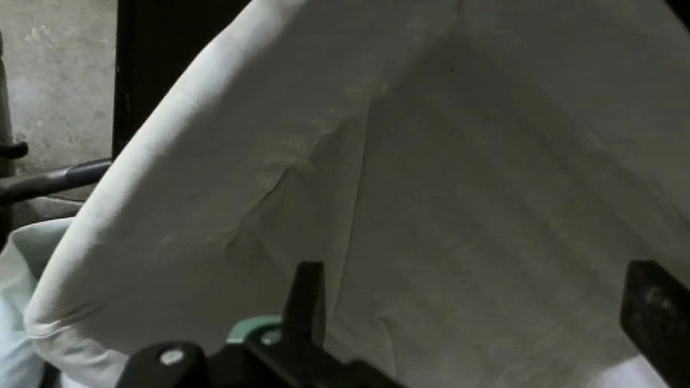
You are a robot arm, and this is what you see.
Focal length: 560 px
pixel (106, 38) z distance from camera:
123.0 centimeters
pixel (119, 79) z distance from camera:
39.2 centimeters
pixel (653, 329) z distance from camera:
13.9 centimeters
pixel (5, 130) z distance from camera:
128.9 centimeters
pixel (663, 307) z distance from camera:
13.5 centimeters
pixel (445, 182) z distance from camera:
29.1 centimeters
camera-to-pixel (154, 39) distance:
38.1 centimeters
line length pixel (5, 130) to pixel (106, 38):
31.7 centimeters
